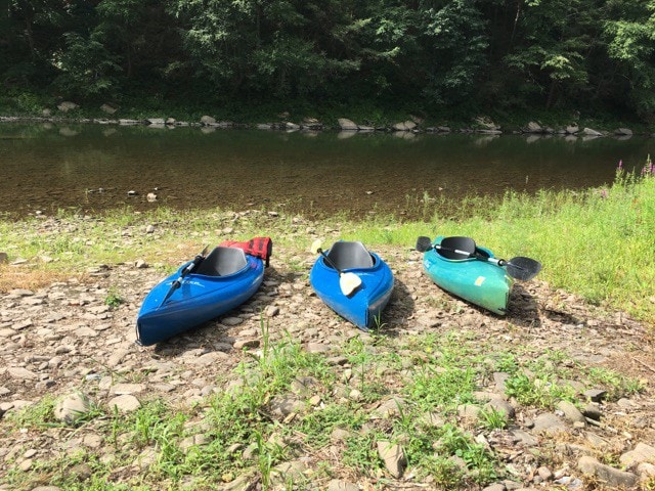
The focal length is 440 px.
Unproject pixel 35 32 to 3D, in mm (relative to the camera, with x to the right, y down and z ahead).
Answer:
(-21599, -15774, 32375)

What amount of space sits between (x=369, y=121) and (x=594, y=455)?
102ft

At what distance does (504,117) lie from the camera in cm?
3531

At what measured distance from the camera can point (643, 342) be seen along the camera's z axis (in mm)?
4887

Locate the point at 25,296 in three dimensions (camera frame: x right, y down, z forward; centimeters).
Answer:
(-406, 68, 588)

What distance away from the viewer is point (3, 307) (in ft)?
18.0

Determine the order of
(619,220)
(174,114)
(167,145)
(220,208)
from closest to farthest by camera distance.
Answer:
(619,220), (220,208), (167,145), (174,114)

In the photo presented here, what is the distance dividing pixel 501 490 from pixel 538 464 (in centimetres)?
41

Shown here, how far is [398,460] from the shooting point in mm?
3158

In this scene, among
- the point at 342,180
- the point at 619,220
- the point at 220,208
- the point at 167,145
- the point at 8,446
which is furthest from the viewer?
the point at 167,145

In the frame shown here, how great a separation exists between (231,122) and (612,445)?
30.2 meters

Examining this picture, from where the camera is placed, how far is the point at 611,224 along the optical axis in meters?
7.69

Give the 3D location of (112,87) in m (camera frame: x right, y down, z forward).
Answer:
(-14.66, -10.76, 29.81)

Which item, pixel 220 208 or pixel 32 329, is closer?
pixel 32 329

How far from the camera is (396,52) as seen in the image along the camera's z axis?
30422mm

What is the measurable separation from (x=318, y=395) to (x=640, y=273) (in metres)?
5.01

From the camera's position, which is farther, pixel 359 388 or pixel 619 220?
pixel 619 220

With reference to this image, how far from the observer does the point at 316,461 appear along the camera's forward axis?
326 cm

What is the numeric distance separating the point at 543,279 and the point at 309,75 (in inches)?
1072

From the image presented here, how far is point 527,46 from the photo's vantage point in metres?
35.9

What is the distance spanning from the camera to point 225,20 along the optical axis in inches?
1079

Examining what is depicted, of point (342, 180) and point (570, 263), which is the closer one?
point (570, 263)

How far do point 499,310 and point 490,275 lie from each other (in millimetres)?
441
